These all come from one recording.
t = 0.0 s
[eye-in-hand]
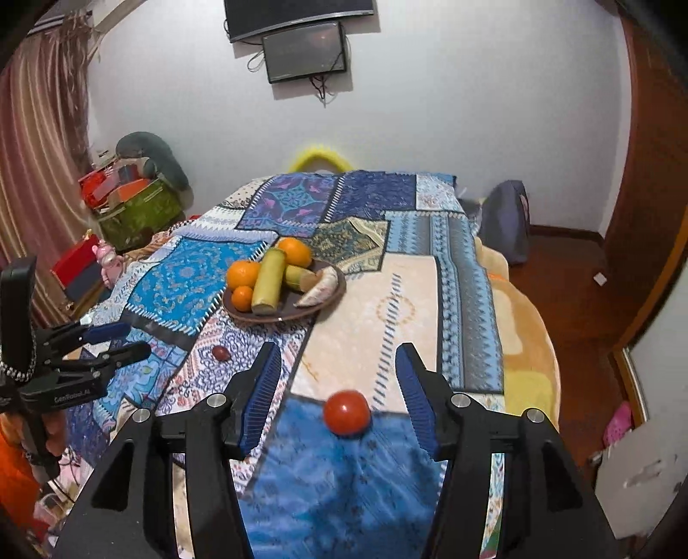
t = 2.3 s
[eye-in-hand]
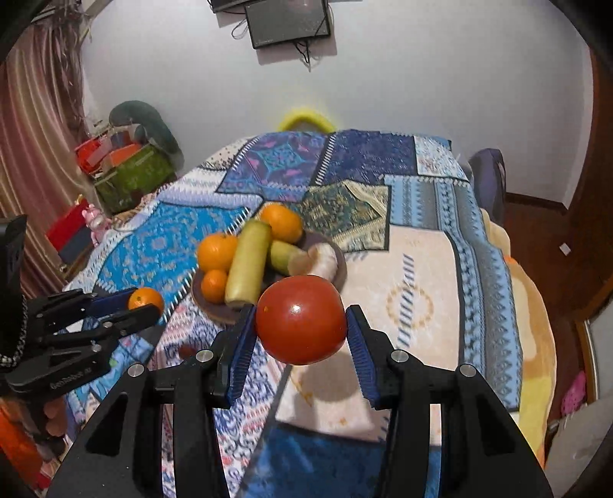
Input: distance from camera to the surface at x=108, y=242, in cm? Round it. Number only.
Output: 37
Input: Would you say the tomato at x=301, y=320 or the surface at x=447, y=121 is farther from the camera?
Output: surface at x=447, y=121
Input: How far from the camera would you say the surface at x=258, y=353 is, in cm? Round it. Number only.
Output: 22
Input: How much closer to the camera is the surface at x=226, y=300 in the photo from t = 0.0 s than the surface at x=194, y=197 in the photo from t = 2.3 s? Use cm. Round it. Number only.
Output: 10
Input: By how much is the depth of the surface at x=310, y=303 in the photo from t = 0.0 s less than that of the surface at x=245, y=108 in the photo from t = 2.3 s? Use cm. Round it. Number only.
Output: 79
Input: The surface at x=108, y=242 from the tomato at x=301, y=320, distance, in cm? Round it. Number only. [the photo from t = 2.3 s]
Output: 47
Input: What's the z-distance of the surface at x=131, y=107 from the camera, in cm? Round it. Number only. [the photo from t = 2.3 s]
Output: 102
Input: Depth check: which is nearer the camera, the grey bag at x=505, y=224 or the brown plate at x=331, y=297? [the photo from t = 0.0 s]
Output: brown plate
